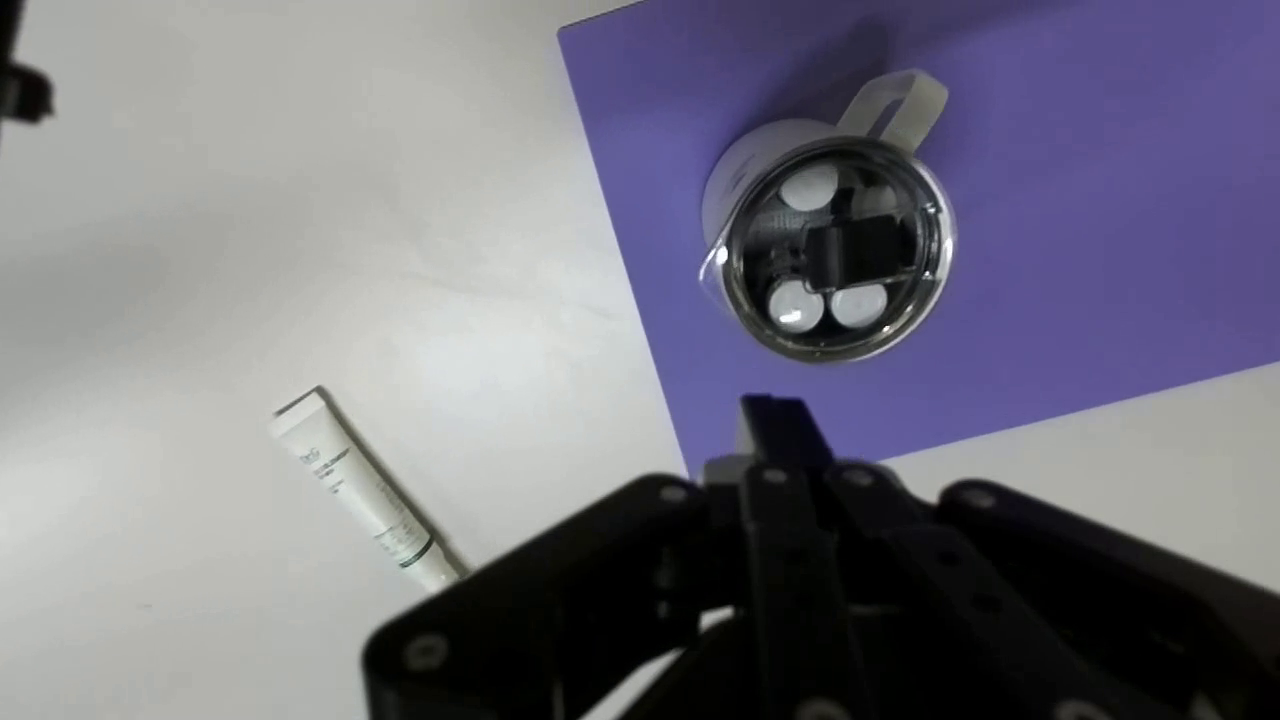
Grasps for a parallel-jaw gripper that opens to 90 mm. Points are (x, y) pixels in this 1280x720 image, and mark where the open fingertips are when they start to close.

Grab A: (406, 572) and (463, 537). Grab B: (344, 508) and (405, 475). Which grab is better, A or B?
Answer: B

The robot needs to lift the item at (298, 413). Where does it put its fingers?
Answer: [[345, 516], [407, 469]]

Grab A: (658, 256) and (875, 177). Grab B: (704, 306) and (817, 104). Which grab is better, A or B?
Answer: B

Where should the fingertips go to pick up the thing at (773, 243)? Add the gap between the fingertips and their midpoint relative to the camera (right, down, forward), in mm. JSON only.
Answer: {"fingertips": [[714, 316], [820, 108]], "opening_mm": 90, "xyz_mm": [48, -58, 291]}

